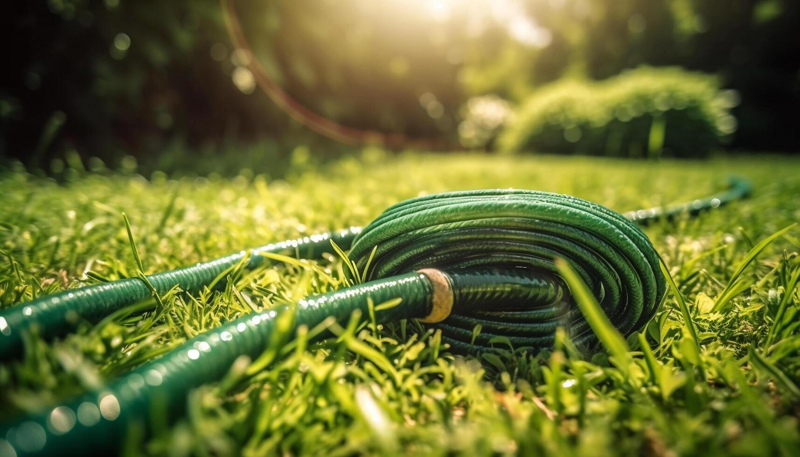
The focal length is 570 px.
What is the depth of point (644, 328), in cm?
77.6
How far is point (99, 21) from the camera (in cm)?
176.2
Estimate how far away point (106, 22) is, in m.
1.775
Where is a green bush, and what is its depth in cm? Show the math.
Pixel: (625, 116)
Edges: (503, 130), (735, 103)
Size in the image = √((735 − 503)² + (130 − 103)²) = 234 px
True size ≈ 150.0 cm
Depth = focal length × true size ÷ size in the image = 570 × 150.0 ÷ 234 = 365.4 cm
